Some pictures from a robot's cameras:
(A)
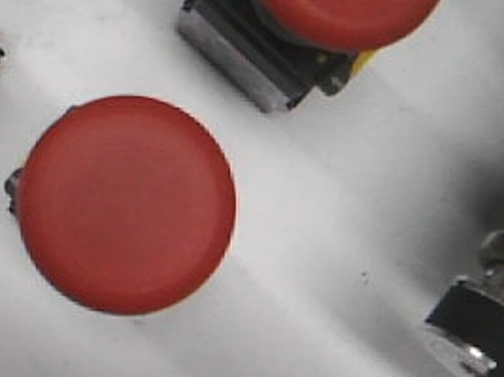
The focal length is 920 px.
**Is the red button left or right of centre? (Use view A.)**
left

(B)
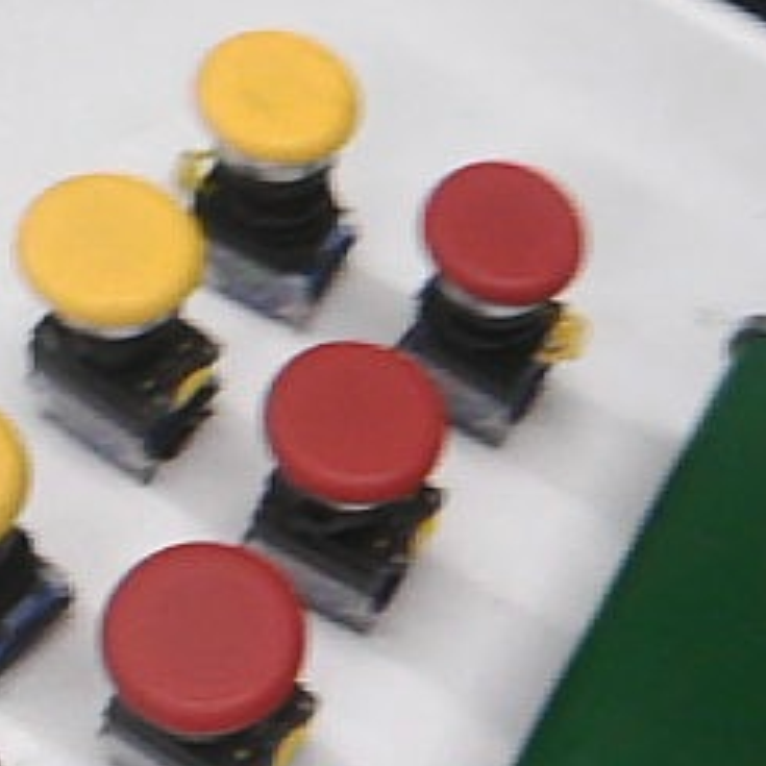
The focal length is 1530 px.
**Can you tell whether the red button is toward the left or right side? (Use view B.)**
left

